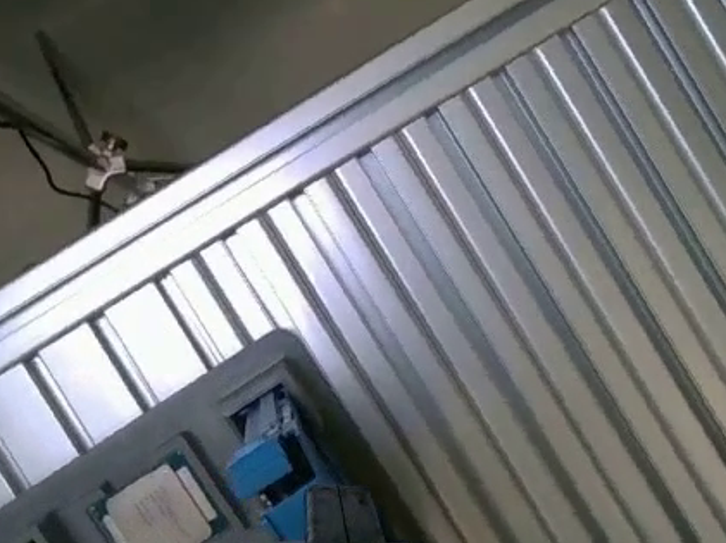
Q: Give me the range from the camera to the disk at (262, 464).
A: 18.0 cm
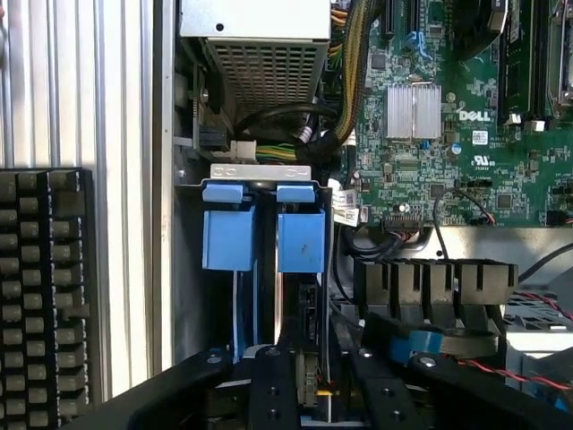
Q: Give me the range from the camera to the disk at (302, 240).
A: 15.7 cm
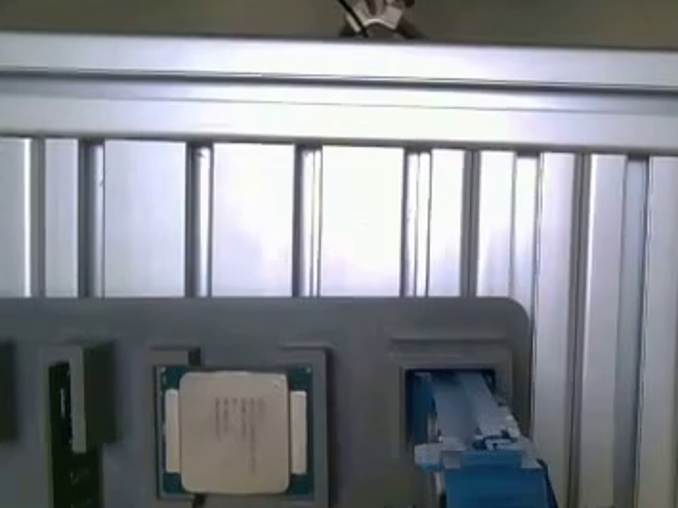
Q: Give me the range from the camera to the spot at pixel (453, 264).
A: 27.0 cm
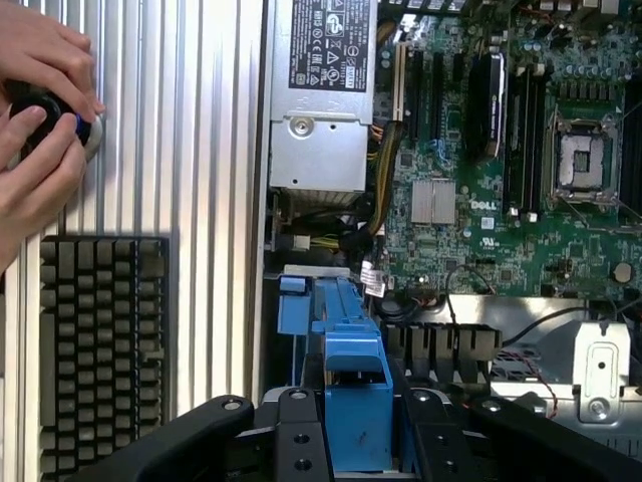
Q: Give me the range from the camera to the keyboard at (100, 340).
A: 39.1 cm
